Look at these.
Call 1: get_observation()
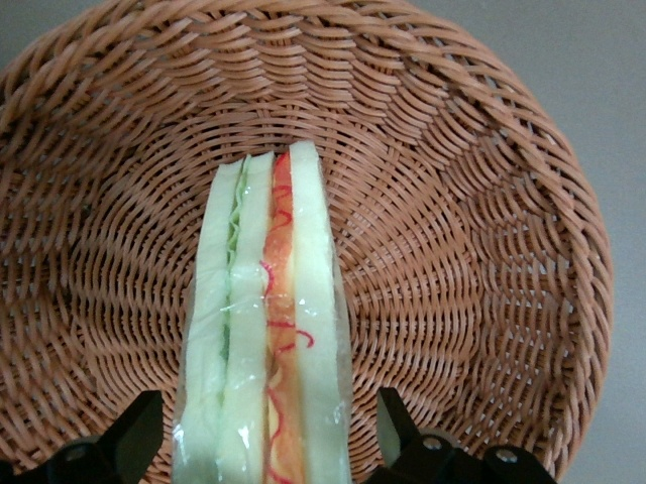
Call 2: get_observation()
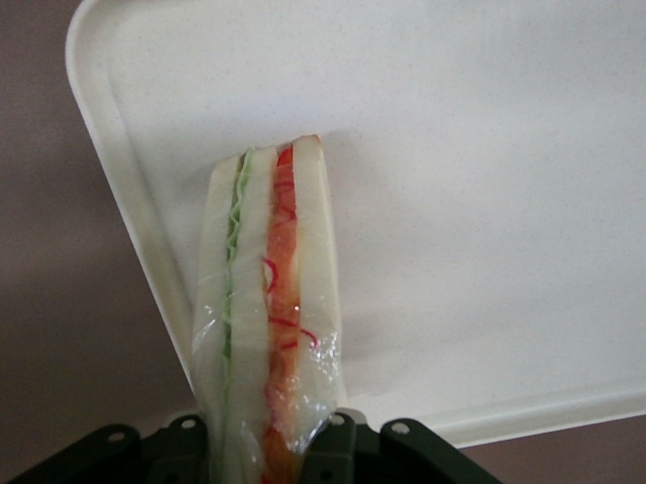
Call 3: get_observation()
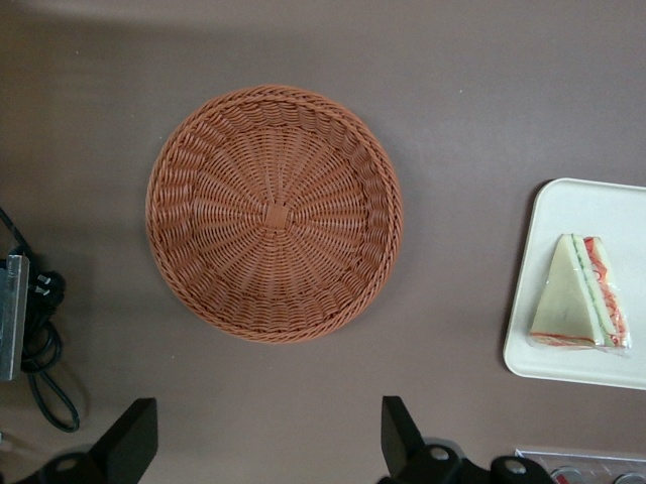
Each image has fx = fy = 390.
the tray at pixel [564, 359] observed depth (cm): 52.8
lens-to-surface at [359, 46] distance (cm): 46.3
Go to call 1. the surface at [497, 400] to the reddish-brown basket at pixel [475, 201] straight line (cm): 10.3
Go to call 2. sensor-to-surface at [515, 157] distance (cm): 18.8
